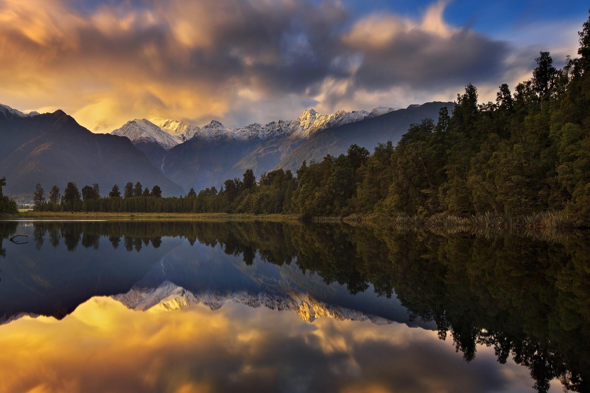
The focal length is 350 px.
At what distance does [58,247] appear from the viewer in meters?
32.4

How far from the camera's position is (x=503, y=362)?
7684 mm

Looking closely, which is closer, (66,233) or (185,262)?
(185,262)

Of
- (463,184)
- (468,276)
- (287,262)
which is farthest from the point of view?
(463,184)

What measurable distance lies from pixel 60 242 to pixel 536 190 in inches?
2398

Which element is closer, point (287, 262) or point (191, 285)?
point (191, 285)

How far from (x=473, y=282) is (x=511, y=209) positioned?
40.5 m

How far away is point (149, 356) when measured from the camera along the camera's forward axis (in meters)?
8.11

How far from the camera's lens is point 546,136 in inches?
2188

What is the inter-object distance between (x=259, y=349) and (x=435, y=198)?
6623 cm

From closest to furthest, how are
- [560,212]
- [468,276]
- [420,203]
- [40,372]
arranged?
1. [40,372]
2. [468,276]
3. [560,212]
4. [420,203]

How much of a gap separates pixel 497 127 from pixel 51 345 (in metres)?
88.4

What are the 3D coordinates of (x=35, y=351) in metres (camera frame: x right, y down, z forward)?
(-6.22, 3.73, 8.44)

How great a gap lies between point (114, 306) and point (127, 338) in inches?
176

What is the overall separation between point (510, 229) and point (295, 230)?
34250 millimetres

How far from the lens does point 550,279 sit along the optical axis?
52.2ft

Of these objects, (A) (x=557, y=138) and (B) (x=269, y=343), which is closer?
(B) (x=269, y=343)

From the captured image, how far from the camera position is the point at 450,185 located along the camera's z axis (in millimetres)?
63031

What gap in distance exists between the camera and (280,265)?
24250 mm

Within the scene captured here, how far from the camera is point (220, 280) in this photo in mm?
19656

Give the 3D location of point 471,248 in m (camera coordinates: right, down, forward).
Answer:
(14.12, 4.16, 28.23)

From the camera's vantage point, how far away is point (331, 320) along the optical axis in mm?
11359

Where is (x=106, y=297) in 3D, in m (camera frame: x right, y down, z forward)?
(-7.89, 4.24, 14.74)
